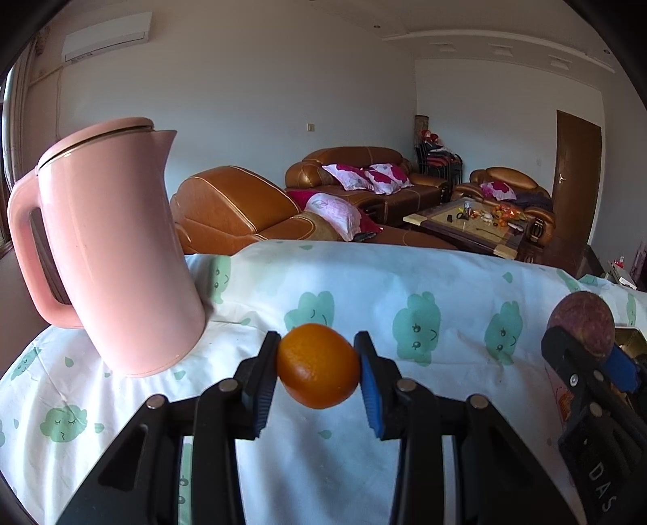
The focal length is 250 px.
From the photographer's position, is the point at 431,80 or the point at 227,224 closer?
the point at 227,224

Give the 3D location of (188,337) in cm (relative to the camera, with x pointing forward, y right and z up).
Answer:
(21.0, -12.2, -5.9)

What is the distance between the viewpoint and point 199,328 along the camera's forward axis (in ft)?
0.75

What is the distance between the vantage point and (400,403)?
69 mm

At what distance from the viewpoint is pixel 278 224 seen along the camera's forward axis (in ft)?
3.22

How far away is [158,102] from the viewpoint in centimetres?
129.7

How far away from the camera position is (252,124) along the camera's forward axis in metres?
1.96

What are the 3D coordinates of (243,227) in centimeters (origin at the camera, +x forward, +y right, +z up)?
(95.3, -29.1, 19.8)

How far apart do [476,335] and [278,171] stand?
2.50 metres

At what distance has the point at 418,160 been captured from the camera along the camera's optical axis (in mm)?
3501

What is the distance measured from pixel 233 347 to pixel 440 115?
4.74 m

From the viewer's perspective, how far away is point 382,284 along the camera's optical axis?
208 mm

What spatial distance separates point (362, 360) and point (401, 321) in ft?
0.38

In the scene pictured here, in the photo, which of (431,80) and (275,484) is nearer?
(275,484)

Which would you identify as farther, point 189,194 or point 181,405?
point 189,194

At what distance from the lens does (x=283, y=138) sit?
223.3cm

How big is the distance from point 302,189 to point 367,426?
2.34m
